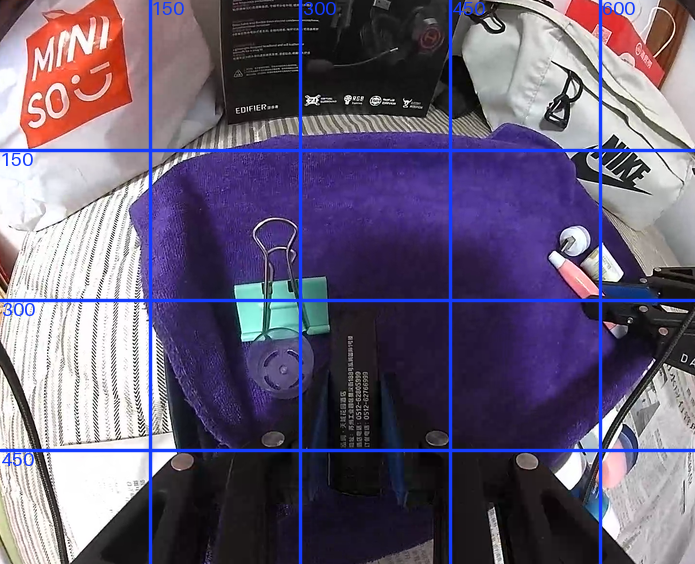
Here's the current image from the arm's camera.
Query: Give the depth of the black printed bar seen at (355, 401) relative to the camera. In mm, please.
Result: 110
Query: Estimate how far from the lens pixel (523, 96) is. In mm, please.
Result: 220
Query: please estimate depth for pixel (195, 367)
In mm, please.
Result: 99
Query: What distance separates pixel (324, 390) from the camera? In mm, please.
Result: 107
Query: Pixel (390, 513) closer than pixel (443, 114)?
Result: Yes
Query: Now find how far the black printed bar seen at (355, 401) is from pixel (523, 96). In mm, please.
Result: 315
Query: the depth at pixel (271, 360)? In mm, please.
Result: 127
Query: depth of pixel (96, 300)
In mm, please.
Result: 136
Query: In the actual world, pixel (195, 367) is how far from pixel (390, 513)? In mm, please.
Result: 100
